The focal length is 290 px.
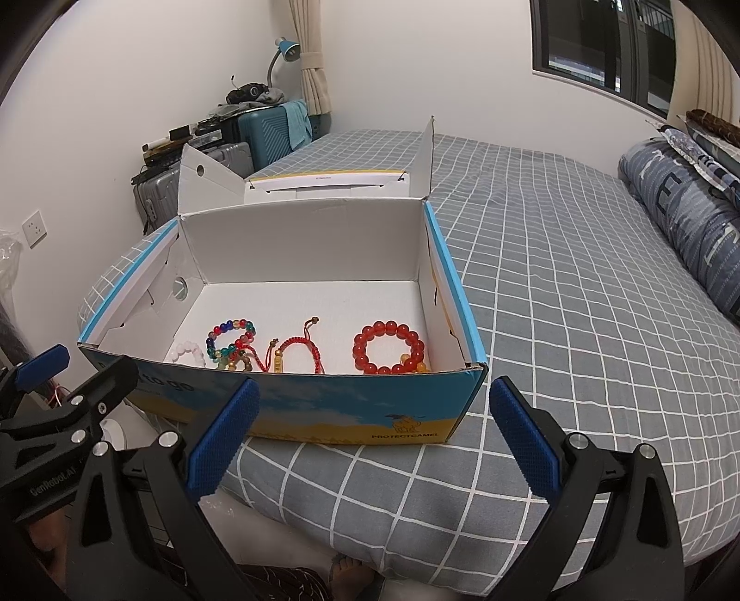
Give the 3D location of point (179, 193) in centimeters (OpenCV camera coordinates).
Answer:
(-27.7, -14.9, 30.5)

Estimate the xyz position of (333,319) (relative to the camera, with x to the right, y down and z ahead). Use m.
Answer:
(-0.052, 0.023, 0.329)

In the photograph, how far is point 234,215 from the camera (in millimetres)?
315

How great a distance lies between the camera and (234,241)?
33.9cm

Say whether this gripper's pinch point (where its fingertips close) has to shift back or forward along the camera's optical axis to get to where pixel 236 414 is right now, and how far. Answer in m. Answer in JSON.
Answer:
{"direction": "back", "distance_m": 0.044}

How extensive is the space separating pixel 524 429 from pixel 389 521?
0.518 feet

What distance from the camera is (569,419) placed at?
212 millimetres

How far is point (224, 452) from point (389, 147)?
1.15 meters

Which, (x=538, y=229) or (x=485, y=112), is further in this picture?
(x=485, y=112)

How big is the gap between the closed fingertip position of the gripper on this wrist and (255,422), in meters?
0.13

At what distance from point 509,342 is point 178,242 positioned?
1.435ft

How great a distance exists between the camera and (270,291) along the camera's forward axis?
14.55 inches

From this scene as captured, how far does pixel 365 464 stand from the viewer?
0.660ft

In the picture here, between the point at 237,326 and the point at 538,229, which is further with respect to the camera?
the point at 538,229

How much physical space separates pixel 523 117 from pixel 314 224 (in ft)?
3.72

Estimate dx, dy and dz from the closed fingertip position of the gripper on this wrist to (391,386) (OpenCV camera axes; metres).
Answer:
(0.006, 0.011, 0.021)

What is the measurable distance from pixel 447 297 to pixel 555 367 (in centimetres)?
16.9

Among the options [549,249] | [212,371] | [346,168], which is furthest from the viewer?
[346,168]

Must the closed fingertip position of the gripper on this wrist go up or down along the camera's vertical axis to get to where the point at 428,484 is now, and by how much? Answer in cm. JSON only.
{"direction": "down", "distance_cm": 10.6}

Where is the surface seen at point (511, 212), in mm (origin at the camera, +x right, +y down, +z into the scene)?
(323, -211, 610)

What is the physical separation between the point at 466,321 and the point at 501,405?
0.08 m

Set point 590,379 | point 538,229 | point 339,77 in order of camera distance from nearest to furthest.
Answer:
point 590,379, point 538,229, point 339,77

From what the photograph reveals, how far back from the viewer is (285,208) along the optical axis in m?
0.31

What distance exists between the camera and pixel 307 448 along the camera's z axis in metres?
0.21

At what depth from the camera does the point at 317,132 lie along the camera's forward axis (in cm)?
125.6

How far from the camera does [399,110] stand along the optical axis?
1.10 metres

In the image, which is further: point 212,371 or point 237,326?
point 237,326
